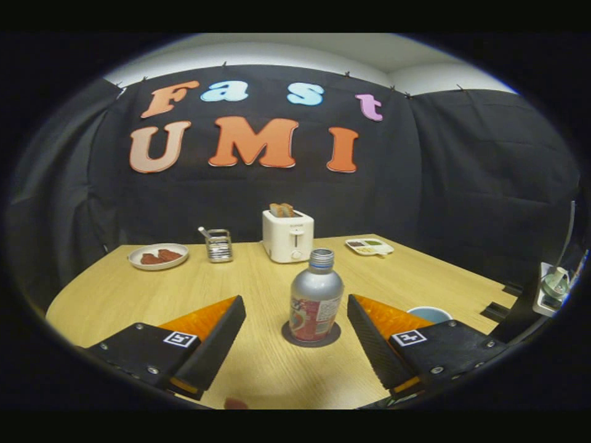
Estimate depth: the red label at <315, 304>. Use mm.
166 mm.
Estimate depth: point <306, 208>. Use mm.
690 mm.
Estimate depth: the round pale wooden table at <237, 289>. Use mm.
328 mm.
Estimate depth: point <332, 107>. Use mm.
598 mm.
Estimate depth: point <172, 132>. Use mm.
482 mm.
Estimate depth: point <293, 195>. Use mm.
666 mm.
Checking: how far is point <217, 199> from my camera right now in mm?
603 mm.
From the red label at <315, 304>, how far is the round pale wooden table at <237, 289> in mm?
220 mm.
